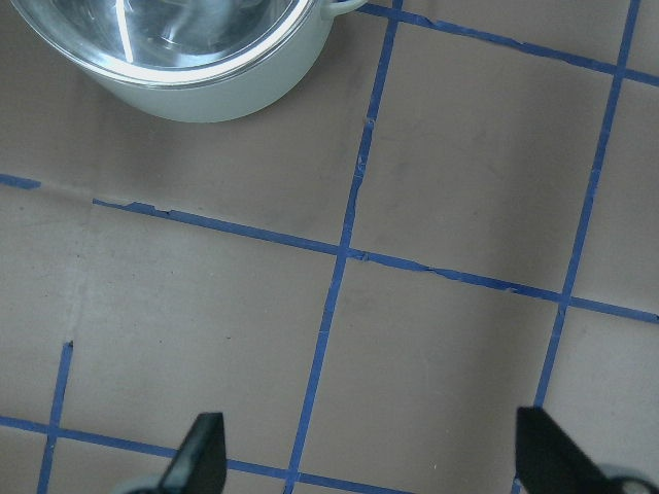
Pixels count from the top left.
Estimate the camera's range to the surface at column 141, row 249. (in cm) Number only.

47.3

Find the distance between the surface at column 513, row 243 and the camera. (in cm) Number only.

49.1

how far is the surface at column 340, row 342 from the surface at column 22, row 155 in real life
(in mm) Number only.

361

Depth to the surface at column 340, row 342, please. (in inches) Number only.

19.2

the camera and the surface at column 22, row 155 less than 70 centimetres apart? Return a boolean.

true

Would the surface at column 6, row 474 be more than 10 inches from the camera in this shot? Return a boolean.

true

